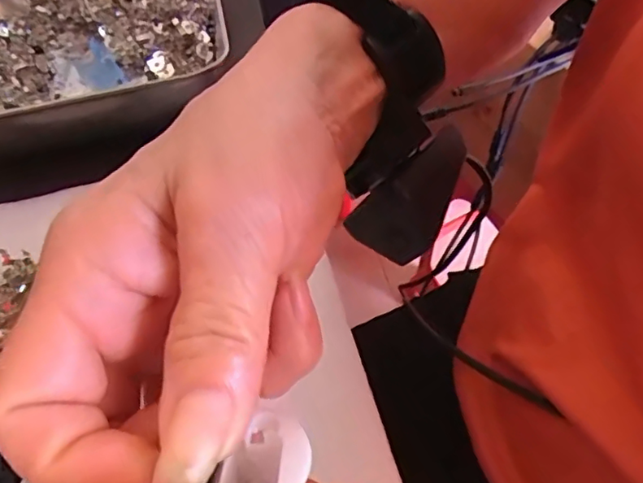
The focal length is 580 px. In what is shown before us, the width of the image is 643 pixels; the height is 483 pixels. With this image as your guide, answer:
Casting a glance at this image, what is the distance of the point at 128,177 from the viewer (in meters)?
0.140

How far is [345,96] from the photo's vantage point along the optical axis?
0.184 meters

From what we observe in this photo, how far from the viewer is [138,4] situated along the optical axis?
17.70 inches

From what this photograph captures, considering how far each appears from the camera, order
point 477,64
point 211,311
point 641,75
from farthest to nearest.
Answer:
1. point 477,64
2. point 641,75
3. point 211,311

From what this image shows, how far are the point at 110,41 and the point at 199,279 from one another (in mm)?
356

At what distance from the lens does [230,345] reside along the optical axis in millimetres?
131

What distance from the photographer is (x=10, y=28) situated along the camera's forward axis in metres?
0.417

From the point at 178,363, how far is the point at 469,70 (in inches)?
7.34

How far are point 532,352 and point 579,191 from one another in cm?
9.1

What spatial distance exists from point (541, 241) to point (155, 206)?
9.67 inches

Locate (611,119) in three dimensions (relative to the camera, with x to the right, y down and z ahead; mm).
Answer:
(117, -50, 237)

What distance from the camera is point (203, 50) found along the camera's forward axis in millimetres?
382

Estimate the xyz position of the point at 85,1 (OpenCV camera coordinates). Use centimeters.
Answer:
(-19.1, -19.4, 44.3)

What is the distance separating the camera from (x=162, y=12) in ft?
1.424

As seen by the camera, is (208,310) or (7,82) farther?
(7,82)

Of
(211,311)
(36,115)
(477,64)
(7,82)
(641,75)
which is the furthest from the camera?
(7,82)

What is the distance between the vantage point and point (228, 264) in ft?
0.425

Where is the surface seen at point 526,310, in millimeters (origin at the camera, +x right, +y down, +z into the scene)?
(110, 36, 323)

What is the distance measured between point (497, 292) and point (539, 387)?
0.199ft

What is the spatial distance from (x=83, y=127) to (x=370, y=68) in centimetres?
20.8

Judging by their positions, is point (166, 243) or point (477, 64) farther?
point (477, 64)

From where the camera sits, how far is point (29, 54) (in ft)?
1.363
